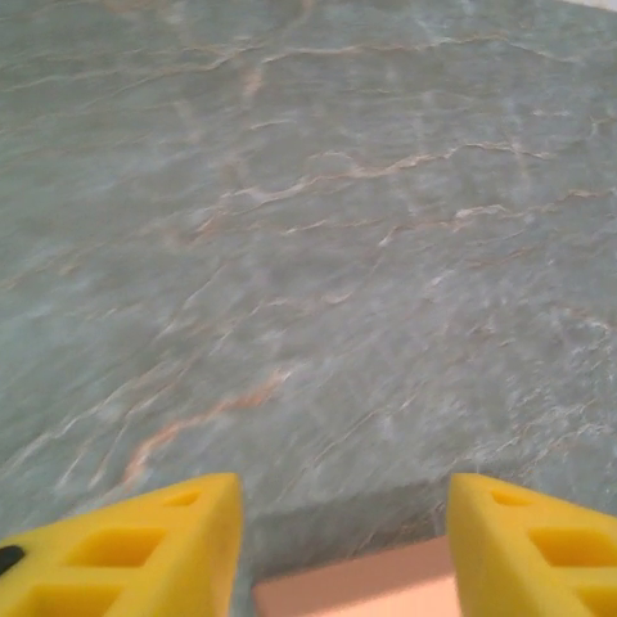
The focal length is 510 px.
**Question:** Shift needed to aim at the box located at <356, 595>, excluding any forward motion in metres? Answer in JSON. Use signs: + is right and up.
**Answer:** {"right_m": 0.006, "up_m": -0.141}

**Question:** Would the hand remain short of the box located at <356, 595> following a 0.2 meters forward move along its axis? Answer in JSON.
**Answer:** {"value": false}

